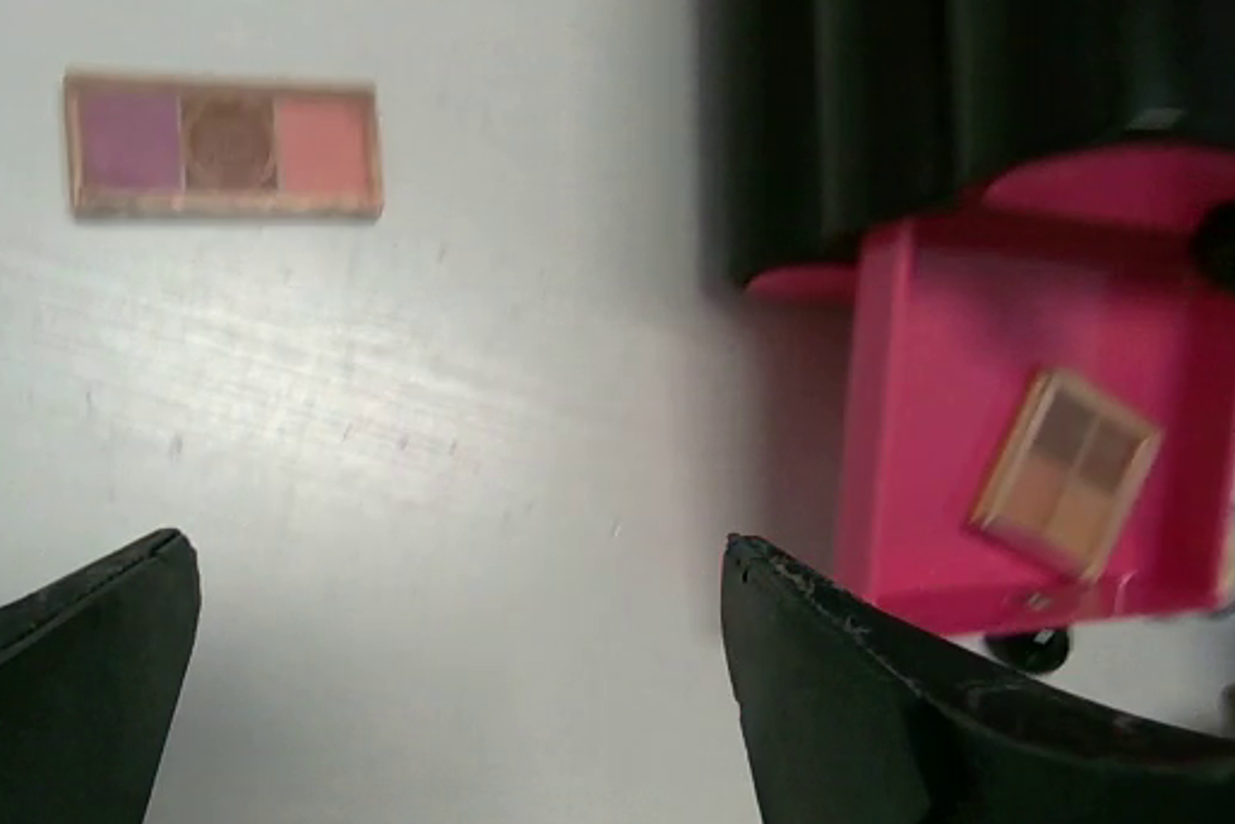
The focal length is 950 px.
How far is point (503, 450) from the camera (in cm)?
35.9
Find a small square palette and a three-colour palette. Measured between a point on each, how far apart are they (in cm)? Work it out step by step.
Small square palette: at (1065, 476), depth: about 36.4 cm
Three-colour palette: at (224, 147), depth: about 32.6 cm
Offset across the image: about 33.7 cm
Depth offset = 36.4 - 32.6 = 3.8 cm
Straight-line distance = sqrt(offset across the image^2 + depth offset^2) = sqrt(33.7^2 + 3.8^2) = 33.9 cm
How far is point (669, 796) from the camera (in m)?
0.371
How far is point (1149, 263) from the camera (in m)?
0.364
